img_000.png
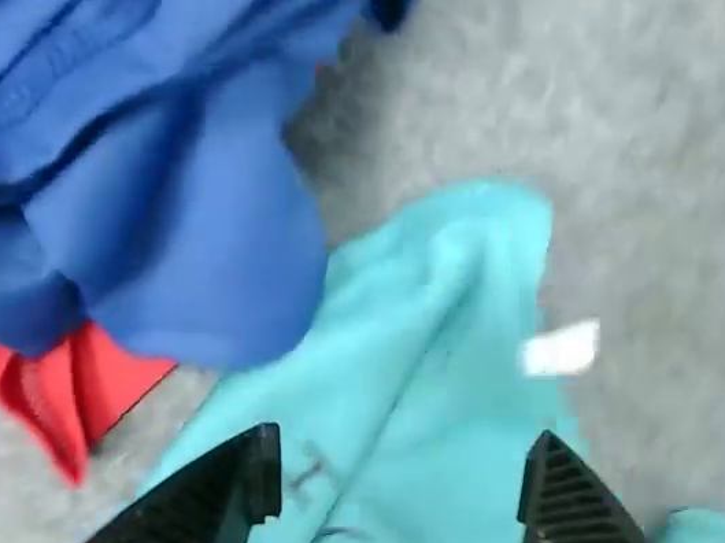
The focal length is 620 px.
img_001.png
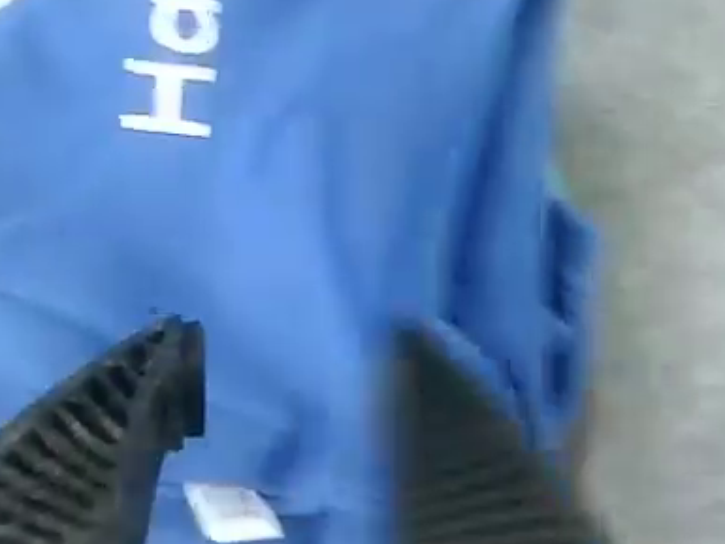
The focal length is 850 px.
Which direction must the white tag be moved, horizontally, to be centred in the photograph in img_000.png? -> left
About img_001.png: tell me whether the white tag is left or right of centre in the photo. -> left
